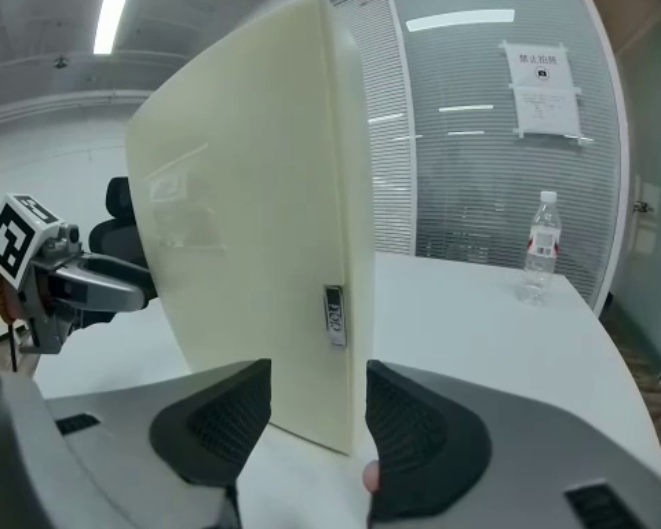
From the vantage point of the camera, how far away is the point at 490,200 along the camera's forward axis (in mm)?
846

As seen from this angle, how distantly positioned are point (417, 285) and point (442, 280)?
0.08 metres

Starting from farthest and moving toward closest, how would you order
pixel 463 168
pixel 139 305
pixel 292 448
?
pixel 463 168 → pixel 139 305 → pixel 292 448

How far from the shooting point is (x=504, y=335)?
0.925 feet

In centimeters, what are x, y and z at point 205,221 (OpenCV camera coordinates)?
(-8.3, -2.9, 12.5)

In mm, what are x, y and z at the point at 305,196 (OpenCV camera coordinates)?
(-12, -32, 94)

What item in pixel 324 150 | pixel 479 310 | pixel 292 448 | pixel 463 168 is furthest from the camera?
pixel 463 168

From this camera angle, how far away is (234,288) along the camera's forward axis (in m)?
0.14

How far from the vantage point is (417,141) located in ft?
3.11

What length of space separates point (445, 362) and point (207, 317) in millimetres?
297

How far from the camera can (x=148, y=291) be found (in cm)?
20.9

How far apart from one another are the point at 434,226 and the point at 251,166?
1.13 metres

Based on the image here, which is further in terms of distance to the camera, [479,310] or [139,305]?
[479,310]

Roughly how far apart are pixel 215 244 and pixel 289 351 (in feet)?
0.29

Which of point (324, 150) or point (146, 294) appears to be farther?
point (146, 294)

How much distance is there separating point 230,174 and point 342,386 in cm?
15.1

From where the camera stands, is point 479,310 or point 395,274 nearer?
point 479,310

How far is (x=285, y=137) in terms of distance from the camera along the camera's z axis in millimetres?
87

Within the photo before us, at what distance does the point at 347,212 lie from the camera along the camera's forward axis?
10.7cm

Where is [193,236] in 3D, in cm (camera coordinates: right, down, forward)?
(-10.1, -2.1, 13.6)

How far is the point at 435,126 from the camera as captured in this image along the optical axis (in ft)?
2.86

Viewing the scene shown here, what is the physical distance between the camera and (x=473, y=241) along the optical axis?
3.133 ft

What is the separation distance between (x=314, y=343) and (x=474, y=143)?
1151 millimetres
